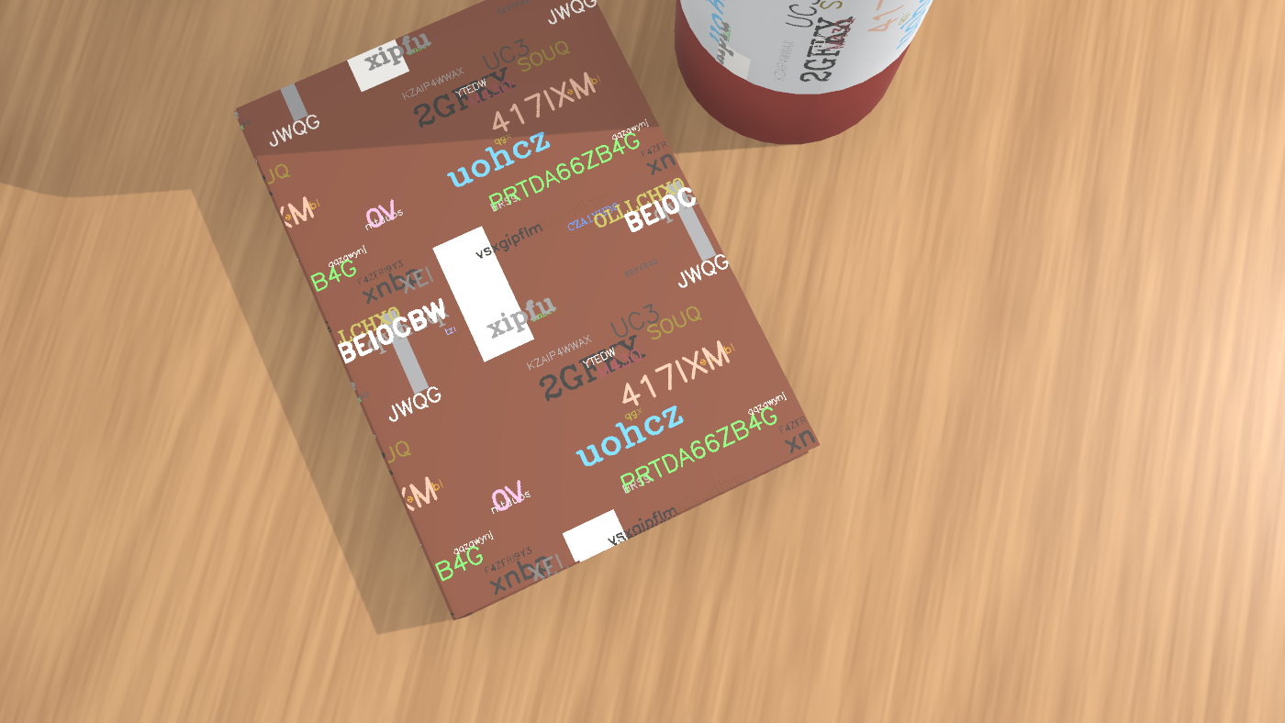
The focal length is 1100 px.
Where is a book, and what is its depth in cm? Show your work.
Location: (521, 292)
Endpoints: (399, 38), (637, 534)
Span in the image = sqrt((637 - 399)^2 + (534 - 38)^2) = 550 px
Real span ≈ 17.1 cm
Depth = focal length * real span / span in the image = 1100 * 17.1 / 550 = 34.2 cm
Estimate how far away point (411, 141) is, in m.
0.34
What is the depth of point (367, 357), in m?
0.33
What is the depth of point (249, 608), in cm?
33.8
